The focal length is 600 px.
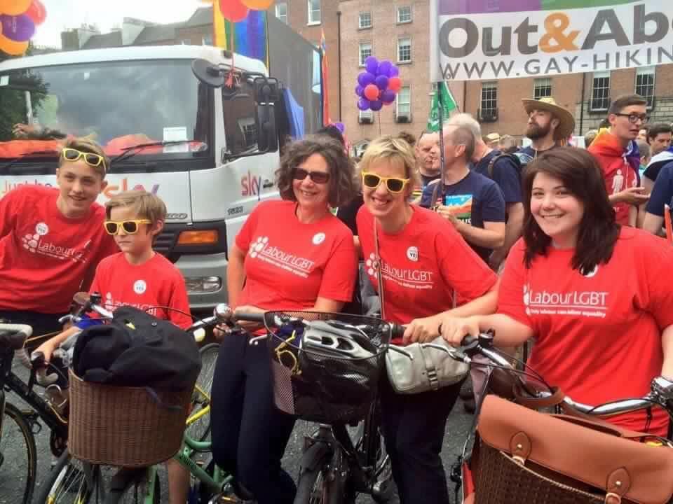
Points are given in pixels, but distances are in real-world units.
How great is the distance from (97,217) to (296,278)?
1.33 meters

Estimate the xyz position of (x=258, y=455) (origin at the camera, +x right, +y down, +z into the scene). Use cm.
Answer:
(-30, 79, 233)

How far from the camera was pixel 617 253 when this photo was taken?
197cm

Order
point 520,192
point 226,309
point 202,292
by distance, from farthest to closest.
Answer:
point 202,292
point 520,192
point 226,309

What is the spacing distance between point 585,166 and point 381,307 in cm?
99

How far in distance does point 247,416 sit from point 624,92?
1431 inches

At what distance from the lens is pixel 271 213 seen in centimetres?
278

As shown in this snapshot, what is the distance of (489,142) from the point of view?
10.8 m

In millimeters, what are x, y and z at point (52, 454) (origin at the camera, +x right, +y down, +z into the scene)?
(-1615, 1153, 3420)

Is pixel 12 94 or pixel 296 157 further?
pixel 12 94

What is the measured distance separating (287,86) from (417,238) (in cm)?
696

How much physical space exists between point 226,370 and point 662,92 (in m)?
36.6

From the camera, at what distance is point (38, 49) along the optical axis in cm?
737

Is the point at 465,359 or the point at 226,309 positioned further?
the point at 226,309

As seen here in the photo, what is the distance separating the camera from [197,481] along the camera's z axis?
2.87 m

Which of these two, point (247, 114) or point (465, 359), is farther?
point (247, 114)

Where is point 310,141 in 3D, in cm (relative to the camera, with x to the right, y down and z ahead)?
(-12, -51, 279)

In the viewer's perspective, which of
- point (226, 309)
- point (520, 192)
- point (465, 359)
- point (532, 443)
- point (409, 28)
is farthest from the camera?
point (409, 28)

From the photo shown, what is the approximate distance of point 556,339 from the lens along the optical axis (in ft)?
6.81

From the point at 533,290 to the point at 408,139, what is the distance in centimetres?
343

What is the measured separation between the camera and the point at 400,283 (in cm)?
248

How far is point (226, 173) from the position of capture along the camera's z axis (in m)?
5.38

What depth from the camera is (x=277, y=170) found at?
114 inches
